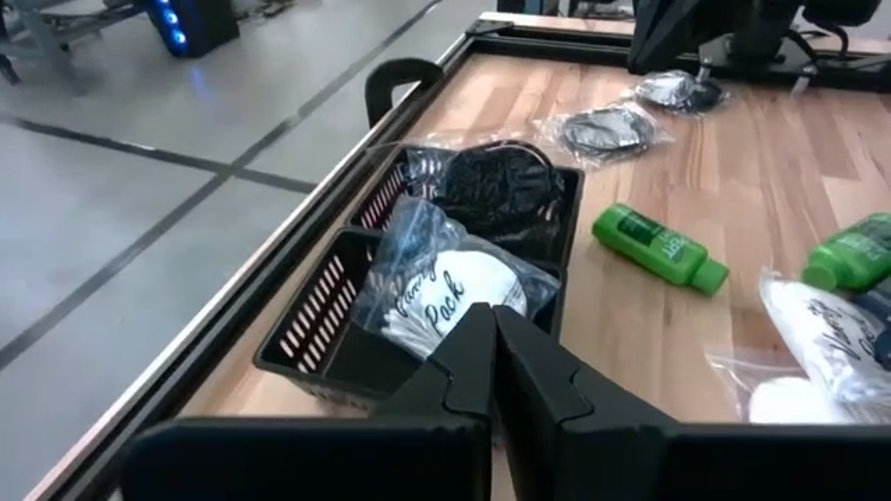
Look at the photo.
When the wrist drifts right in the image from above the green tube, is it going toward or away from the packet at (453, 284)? away from
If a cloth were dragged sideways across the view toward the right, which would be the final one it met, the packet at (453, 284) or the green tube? the green tube
